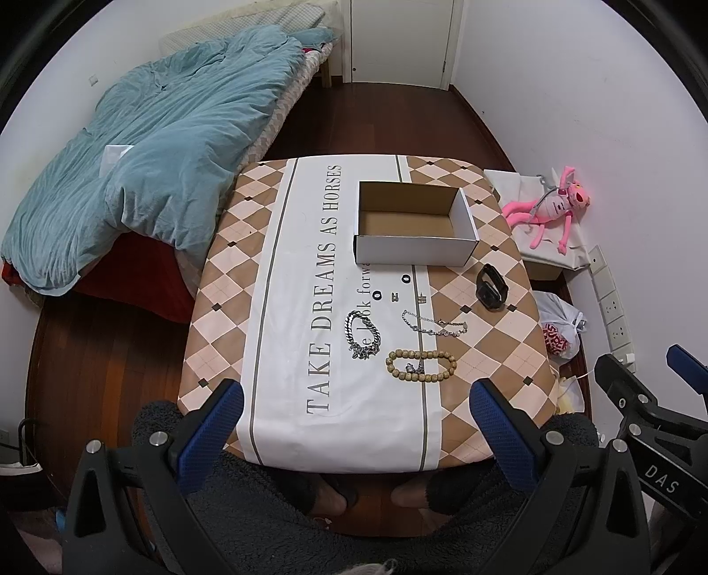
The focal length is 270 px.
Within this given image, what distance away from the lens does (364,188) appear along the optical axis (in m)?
0.437

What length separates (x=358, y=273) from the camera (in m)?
0.412

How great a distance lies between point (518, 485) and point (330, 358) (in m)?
0.305

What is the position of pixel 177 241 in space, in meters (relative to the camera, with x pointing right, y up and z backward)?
(-0.310, 0.104, -0.390)

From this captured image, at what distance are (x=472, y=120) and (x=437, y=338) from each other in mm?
1932

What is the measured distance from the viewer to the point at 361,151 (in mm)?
1271

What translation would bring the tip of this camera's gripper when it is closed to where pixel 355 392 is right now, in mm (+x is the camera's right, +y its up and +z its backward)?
(0, -82, -204)

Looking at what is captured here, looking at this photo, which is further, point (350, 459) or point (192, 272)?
point (192, 272)

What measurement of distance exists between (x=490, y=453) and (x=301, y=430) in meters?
0.261

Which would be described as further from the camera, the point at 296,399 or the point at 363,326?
the point at 363,326

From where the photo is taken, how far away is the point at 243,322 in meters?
0.375

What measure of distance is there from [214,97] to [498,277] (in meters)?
0.847

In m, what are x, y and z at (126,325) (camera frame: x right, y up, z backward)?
(-0.965, -0.105, -0.838)

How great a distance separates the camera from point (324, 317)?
1.246 ft

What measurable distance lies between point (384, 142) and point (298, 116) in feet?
2.193

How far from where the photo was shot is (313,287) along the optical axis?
40.1 centimetres

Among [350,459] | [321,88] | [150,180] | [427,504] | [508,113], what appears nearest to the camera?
[350,459]

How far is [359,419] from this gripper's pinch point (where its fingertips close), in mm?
220

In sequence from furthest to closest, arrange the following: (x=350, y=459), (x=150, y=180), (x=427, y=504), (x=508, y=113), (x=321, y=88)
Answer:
(x=321, y=88)
(x=508, y=113)
(x=427, y=504)
(x=150, y=180)
(x=350, y=459)

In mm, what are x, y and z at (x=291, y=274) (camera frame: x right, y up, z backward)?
(-99, 42, -411)

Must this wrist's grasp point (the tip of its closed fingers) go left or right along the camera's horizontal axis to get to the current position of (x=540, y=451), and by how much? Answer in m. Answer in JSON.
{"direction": "right", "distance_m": 0.057}

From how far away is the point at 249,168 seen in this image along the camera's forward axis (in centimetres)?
54.0

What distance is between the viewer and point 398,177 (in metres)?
0.517

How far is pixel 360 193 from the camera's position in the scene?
44.5cm

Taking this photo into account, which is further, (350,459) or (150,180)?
(150,180)

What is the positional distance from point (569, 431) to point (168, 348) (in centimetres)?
113.4

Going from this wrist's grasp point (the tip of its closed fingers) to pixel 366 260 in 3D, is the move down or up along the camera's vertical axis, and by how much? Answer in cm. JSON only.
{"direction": "up", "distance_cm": 9.6}
